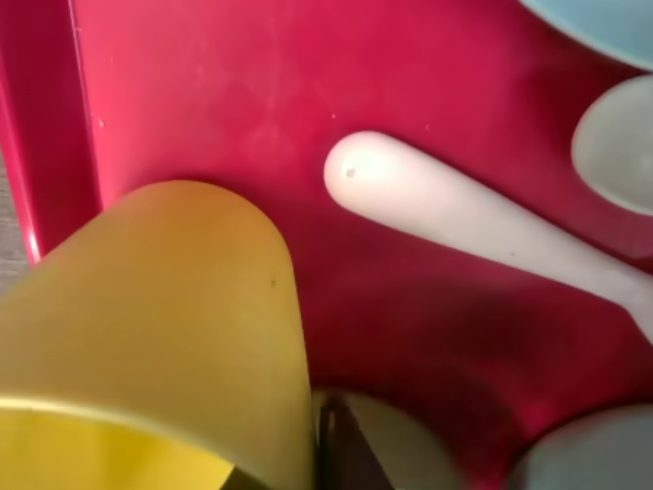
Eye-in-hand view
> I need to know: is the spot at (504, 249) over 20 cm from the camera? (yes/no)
no
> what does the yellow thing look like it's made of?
it looks like it's made of plastic.
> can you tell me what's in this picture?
it's a close-up of a red tray holding a yellow cup, a white utensil handle and some pale rounded items partly in view.
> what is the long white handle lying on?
the red tray
